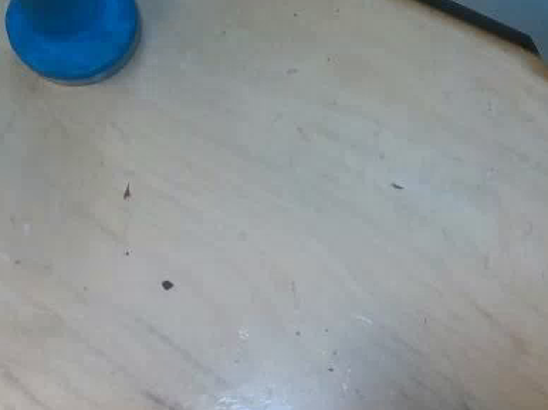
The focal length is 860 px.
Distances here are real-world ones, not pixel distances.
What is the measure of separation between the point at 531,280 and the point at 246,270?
0.105 m

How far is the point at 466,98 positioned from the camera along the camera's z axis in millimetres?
338

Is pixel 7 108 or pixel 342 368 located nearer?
pixel 342 368

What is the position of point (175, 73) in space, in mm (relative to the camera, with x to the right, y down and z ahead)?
(-39, -53, 346)

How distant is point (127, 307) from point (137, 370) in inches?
0.92

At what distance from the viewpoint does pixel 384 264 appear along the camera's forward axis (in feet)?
1.054

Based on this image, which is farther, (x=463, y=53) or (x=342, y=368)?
(x=463, y=53)

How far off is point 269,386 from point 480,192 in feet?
0.353

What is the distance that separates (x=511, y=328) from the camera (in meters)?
0.313

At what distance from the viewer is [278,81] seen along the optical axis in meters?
0.343

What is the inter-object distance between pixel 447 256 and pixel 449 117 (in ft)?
0.183

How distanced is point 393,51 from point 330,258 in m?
0.089

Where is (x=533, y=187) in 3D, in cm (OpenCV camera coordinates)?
(9.9, -0.6, 32.8)

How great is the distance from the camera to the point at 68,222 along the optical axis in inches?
13.00

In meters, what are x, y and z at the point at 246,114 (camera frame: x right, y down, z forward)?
(-0.011, -0.036, 0.340)

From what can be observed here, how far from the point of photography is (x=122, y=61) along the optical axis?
34.2cm

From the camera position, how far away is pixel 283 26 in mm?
350

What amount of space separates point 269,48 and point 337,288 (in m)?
0.101

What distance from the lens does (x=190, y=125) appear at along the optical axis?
33.9 centimetres

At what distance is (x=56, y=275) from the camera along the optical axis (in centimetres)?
32.5
